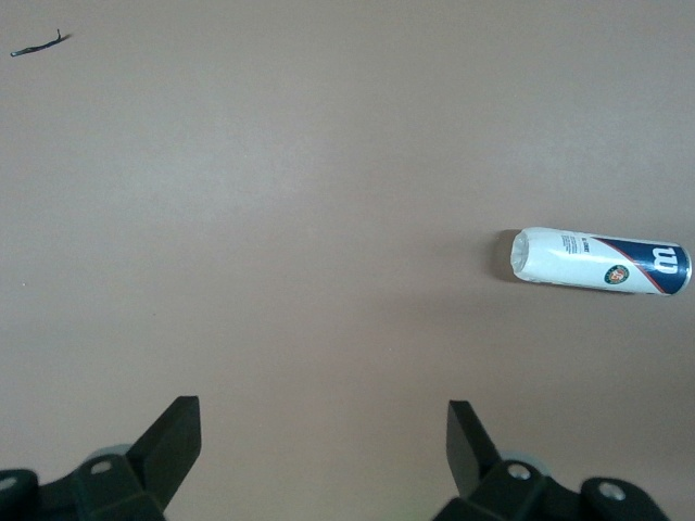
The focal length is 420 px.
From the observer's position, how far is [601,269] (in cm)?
54.5

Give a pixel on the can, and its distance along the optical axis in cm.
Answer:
[599, 261], 54.3 cm

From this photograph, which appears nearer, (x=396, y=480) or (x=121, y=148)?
(x=121, y=148)

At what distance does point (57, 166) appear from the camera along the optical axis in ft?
1.973

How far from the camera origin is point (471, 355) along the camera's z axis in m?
0.640

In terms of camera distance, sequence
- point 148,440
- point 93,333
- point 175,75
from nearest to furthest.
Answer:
point 148,440 < point 175,75 < point 93,333

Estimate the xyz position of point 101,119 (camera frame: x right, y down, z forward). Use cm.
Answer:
(-35.4, -20.6, 59.2)

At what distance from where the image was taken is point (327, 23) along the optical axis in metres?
0.572

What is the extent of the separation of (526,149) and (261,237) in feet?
1.313

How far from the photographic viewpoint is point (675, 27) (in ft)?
1.878

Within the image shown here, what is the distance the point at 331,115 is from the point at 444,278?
0.935 ft

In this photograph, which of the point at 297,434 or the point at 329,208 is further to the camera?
the point at 297,434

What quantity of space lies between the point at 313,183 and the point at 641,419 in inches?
24.59

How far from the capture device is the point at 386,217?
2.002 ft

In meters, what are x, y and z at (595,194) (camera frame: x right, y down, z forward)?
(0.354, -0.102, 0.604)

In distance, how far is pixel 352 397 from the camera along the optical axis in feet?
2.135

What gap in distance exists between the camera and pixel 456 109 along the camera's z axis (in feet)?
1.929

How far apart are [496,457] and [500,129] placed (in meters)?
0.562
